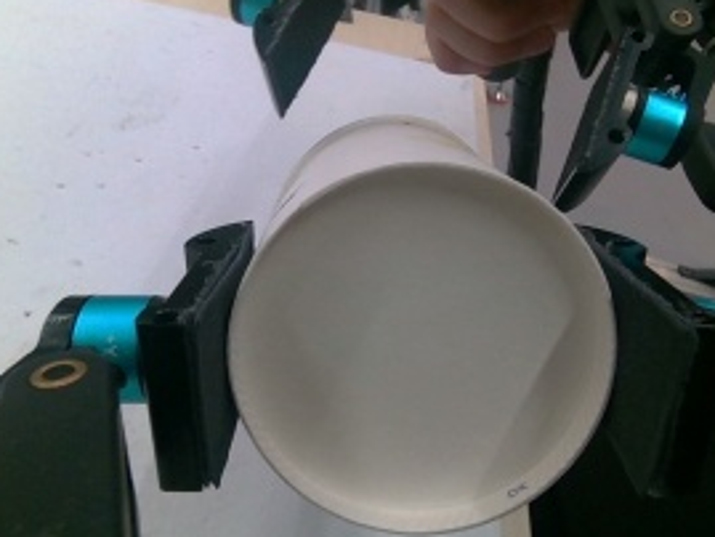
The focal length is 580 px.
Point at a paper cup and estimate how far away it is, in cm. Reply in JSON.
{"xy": [421, 346], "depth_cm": 8.2}
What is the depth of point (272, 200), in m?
0.313
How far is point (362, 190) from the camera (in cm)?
7.9
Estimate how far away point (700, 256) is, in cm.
119.8
